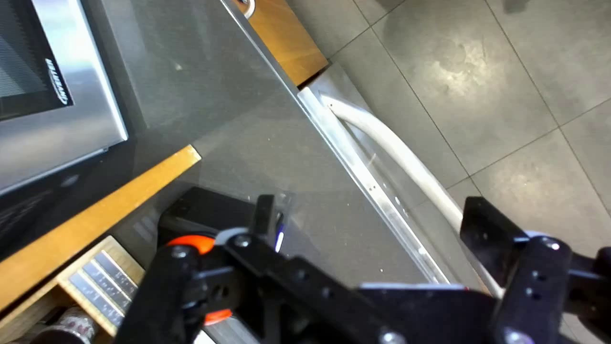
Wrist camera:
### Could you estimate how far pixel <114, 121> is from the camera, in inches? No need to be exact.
13 inches

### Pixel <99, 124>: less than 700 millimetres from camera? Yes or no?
Yes

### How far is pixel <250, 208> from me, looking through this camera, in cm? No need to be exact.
37 centimetres

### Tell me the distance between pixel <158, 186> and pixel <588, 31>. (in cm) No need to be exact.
124 centimetres

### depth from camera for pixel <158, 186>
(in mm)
297 millimetres

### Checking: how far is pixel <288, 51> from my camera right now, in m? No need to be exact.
0.61 metres

